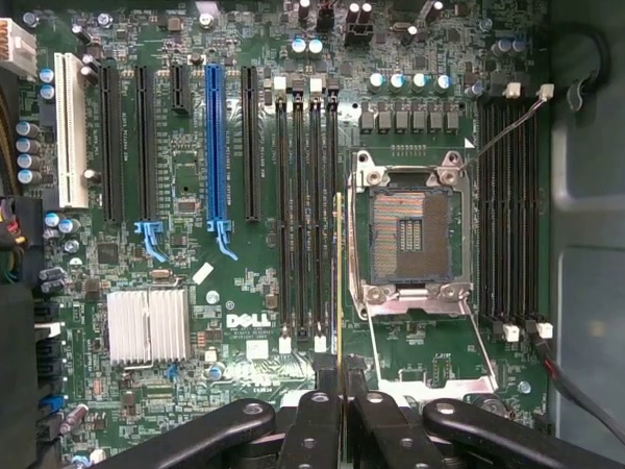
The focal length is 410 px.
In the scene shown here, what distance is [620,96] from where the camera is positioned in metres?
0.207

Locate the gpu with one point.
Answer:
[340,289]

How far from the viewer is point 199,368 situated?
25.0 cm

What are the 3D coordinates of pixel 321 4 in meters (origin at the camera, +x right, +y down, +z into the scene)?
(0.005, -0.128, 0.230)

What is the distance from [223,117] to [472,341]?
0.677ft

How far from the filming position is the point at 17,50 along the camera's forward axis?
0.224 m

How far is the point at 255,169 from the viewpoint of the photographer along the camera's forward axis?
0.794 ft

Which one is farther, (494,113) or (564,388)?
(494,113)

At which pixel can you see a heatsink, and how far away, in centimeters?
(148, 325), 24.1 centimeters

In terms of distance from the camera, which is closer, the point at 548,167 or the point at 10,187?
the point at 10,187

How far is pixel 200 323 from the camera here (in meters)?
0.249

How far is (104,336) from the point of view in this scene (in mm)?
247

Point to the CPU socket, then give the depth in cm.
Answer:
[410, 231], 25.1 cm

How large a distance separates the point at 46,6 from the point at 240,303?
0.208 meters

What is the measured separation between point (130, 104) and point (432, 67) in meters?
0.184

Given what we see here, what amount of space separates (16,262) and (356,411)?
20.0 cm

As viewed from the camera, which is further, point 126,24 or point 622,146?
point 126,24

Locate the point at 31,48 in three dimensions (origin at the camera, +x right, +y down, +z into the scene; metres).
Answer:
(-0.158, -0.105, 0.233)

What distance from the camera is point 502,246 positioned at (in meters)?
0.251

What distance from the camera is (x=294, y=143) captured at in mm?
247
